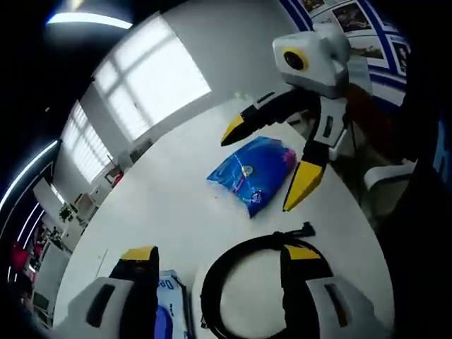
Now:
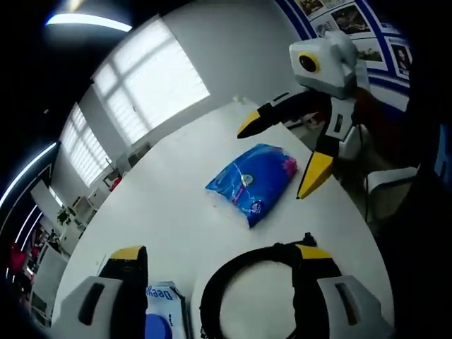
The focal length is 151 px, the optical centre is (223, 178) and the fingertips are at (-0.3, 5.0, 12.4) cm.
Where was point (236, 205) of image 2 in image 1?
[236, 195]
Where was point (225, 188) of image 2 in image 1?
[226, 178]
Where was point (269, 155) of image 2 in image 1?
[268, 147]
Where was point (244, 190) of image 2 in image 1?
[245, 181]
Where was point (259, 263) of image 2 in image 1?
[260, 251]
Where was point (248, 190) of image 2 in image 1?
[248, 180]
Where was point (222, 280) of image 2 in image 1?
[223, 268]
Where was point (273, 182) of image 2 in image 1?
[273, 173]
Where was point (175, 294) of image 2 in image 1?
[176, 283]
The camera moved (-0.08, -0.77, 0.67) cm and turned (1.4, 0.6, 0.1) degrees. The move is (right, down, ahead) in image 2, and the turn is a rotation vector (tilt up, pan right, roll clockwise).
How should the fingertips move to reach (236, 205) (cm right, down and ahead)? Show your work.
Same point in image 1: (236, 195)
Lens distortion: small
Corrected for the turn = (236, 195) rotated by (-1.4, -0.6, -0.1) degrees = (234, 199)
Parallax in y = 199 − 205 = -6 px, too small to triangulate
Depth ≈ 19.8 cm
Right of the camera = (x − centre x) × depth ÷ focal length = (236 − 223) × 19.8 ÷ 151 = 1.7 cm
Down from the camera = (y − centre y) × depth ÷ focal length = (205 − 178) × 19.8 ÷ 151 = 3.5 cm
Offset = (right, down, depth) − fingertips = (1.7, 3.5, 19.8) − (-0.3, 5.0, 12.4) = (2.0, -1.5, 7.4) cm
Between the fingers? no
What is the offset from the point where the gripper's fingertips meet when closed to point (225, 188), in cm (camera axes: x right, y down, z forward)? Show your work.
Same point in image 1: (226, 178)
Lens distortion: small
Corrected for the turn = (226, 178) rotated by (-1.4, -0.6, -0.1) degrees = (224, 182)
Parallax in y = 182 − 188 = -6 px, too small to triangulate
Depth ≈ 20.8 cm
Right of the camera = (x − centre x) × depth ÷ focal length = (225 − 223) × 20.8 ÷ 151 = 0.3 cm
Down from the camera = (y − centre y) × depth ÷ focal length = (188 − 178) × 20.8 ÷ 151 = 1.4 cm
Offset = (right, down, depth) − fingertips = (0.3, 1.4, 20.8) − (-0.3, 5.0, 12.4) = (0.6, -3.6, 8.4) cm
Between the fingers? no
